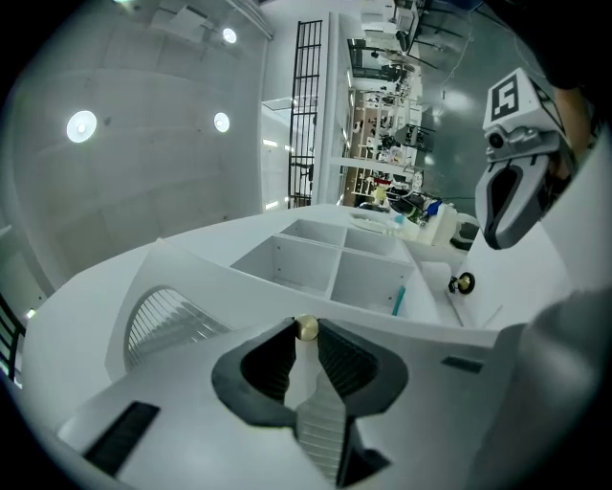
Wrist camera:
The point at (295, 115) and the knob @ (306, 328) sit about 547 cm from each other.
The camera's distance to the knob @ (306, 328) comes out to 10 cm.
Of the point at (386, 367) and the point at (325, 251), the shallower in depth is the point at (386, 367).
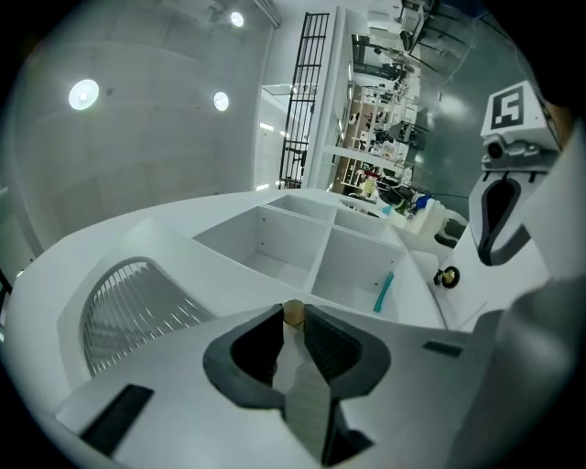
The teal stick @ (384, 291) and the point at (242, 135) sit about 503 cm from each other.
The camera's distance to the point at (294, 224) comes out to 53 cm.
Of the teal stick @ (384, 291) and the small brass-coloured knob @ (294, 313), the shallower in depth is the small brass-coloured knob.
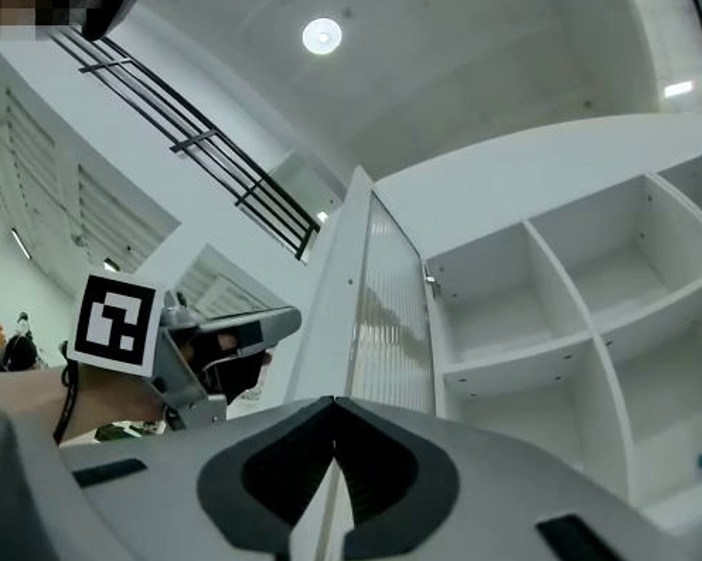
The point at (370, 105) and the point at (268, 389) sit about 409 cm from each other.
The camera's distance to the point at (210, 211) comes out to 136 cm.
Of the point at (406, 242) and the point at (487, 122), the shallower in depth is the point at (406, 242).
